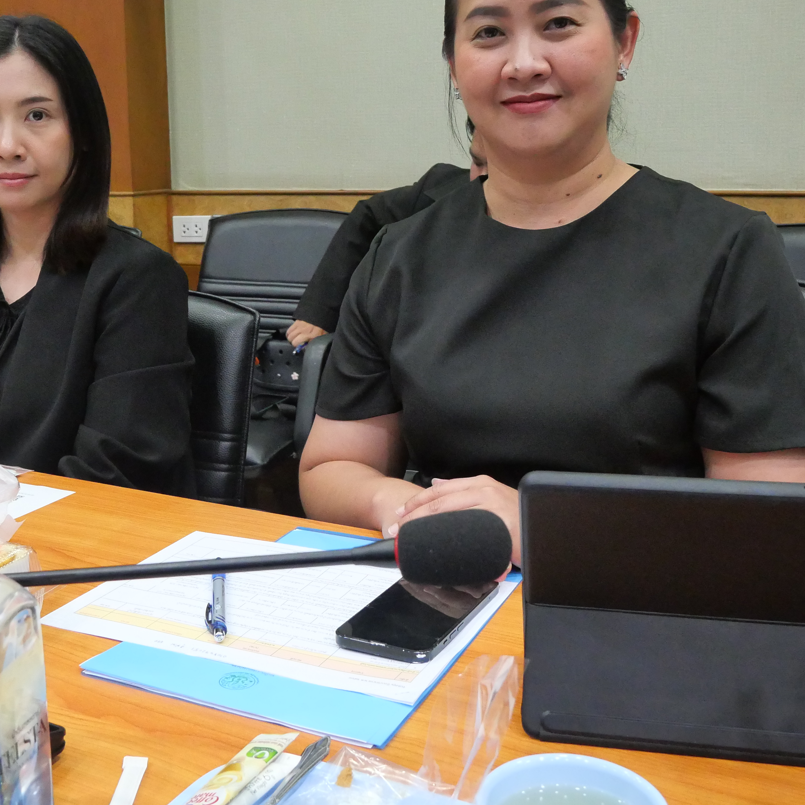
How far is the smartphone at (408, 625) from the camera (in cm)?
74.9
